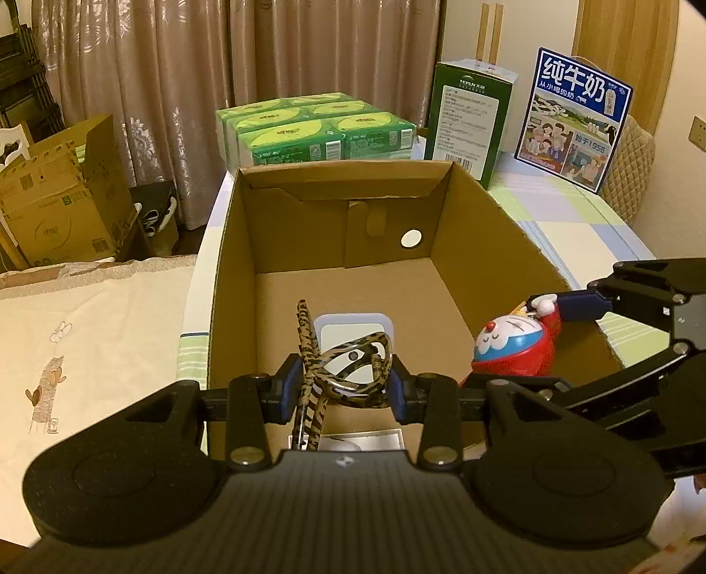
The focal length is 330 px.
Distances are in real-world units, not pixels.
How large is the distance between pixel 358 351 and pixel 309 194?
182 millimetres

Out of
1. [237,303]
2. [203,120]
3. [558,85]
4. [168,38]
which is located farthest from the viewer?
[203,120]

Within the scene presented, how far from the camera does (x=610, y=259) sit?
1.377 ft

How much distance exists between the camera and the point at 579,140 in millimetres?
541

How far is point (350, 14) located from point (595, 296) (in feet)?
4.613

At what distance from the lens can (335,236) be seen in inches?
13.33

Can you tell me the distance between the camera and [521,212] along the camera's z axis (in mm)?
490

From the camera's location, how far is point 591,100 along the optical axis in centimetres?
46.8

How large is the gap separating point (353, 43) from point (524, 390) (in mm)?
1454

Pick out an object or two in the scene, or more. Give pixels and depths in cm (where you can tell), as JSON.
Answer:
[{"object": "leopard-print hair clip", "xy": [349, 371]}, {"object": "white lidded container", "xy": [355, 329]}, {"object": "checked tablecloth", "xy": [574, 221], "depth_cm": 48.9}, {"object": "open cardboard box", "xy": [234, 265]}, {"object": "green carton", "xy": [470, 115], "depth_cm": 45.7}, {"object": "cream cloth", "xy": [88, 331], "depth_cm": 59.6}]

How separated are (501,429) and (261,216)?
0.282 meters

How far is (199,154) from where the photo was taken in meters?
1.362

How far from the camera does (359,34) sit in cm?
108.6

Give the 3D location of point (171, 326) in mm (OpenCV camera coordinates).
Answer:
(-373, 99, 634)

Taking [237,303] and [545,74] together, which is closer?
[237,303]

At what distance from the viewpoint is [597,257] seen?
0.422 m

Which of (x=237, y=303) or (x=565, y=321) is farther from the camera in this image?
(x=237, y=303)

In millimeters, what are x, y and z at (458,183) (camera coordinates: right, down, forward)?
(110, -95, 300)
